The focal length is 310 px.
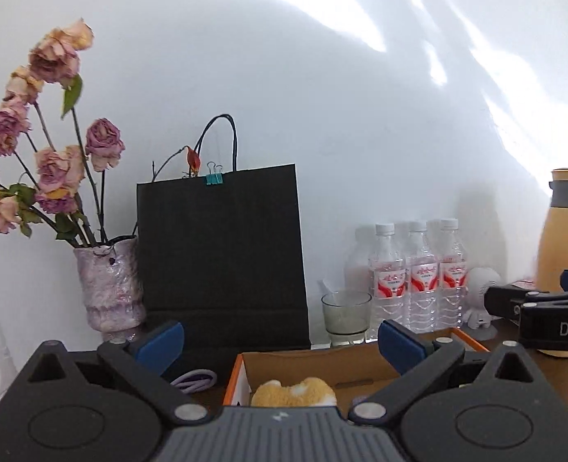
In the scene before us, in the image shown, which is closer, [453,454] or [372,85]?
[453,454]

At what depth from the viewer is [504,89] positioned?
1.585 feet

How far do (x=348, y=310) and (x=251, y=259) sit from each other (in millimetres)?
177

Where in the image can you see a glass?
[345,316]

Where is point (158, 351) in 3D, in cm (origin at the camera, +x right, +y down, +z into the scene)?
(-4.9, 4.6, 10.5)

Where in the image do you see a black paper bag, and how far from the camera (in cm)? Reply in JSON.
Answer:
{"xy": [223, 255], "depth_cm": 42.4}

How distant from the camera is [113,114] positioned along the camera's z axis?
1.671 ft

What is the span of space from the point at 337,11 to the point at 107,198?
0.577 m

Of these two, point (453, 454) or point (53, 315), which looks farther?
point (53, 315)

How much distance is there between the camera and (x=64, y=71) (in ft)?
0.814

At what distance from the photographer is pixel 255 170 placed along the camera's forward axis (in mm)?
418

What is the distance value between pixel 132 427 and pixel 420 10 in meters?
0.733

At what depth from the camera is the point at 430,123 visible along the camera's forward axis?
0.500m

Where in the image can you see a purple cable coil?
(194, 381)

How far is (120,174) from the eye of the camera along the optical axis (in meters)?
0.520

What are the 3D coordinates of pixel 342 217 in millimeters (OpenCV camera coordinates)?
(101, -24, 522)

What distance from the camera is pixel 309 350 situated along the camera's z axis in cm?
39.8

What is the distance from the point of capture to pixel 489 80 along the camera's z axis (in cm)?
48.3

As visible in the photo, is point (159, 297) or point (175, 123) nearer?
point (159, 297)

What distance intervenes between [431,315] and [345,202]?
0.252 metres
